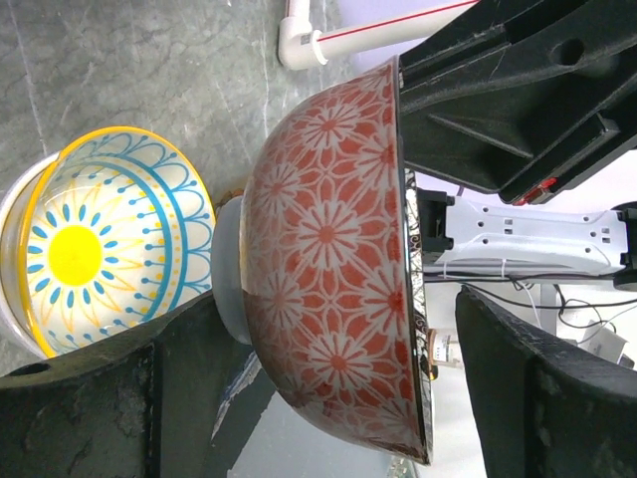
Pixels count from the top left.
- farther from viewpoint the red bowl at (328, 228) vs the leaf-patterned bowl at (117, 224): The leaf-patterned bowl
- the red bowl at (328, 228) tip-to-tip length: 9.4 centimetres
